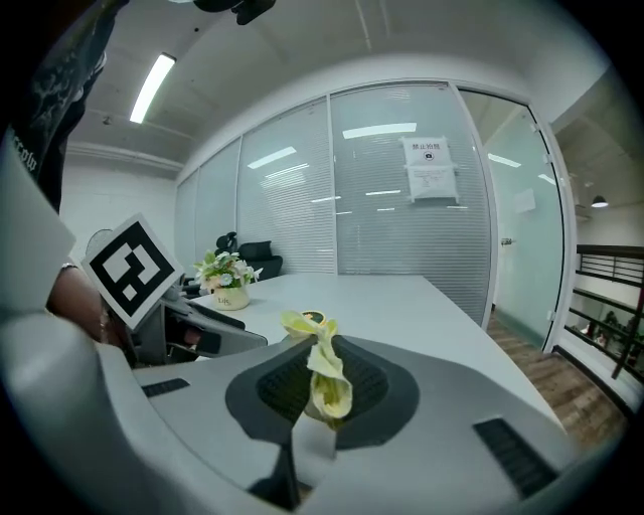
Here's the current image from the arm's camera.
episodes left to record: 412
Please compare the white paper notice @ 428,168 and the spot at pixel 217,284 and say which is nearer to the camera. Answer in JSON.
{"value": "spot at pixel 217,284"}

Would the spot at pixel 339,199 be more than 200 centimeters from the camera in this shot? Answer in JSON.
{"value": false}

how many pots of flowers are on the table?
Just one

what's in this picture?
A wrist or hand-held gripper camera view of a pale yellow-green leafy item at the gripper, over a white table with a flower pot, in a room with glass partitions.

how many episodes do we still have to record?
There are 412 episodes left to record.

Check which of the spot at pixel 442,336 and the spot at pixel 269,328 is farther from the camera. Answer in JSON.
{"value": "spot at pixel 269,328"}

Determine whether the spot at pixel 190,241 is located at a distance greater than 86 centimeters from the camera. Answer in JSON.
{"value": true}

